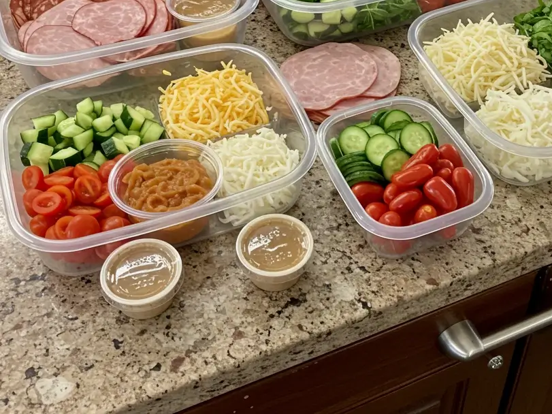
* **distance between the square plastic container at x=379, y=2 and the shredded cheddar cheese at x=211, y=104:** 23 cm
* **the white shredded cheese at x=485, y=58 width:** 13 cm
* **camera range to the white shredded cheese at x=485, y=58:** 116 cm
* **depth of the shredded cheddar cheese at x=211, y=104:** 110 cm
